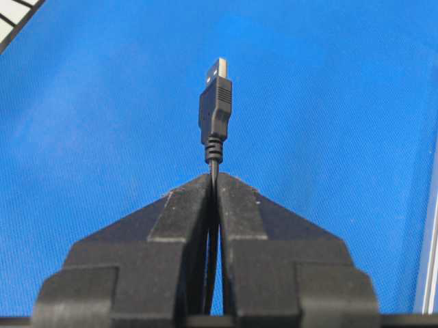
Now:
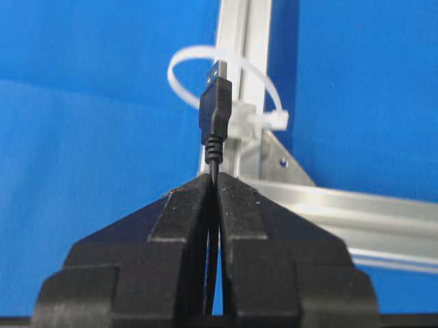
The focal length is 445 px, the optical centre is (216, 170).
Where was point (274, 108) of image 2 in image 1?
out of view
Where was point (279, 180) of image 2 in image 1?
out of view
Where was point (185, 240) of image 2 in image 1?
on the gripper
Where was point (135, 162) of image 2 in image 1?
out of view
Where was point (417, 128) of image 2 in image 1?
out of view
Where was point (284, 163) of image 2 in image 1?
out of view
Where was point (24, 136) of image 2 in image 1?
out of view
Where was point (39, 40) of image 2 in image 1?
out of view
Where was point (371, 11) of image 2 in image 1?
out of view
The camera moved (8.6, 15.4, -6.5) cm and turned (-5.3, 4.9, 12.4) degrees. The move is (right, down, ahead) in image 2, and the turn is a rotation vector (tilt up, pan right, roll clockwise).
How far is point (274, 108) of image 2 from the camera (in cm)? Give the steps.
Match in image 1: out of view, so can't triangulate
Depth by eye ≈ 26.2 cm
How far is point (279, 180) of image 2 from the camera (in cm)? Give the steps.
Match in image 1: out of view, so can't triangulate
Depth by eye ≈ 22.1 cm
